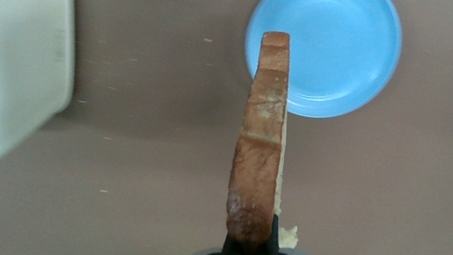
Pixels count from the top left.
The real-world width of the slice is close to 1.8 centimeters.
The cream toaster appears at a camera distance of 33.0 centimeters.
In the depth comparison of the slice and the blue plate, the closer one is the slice.
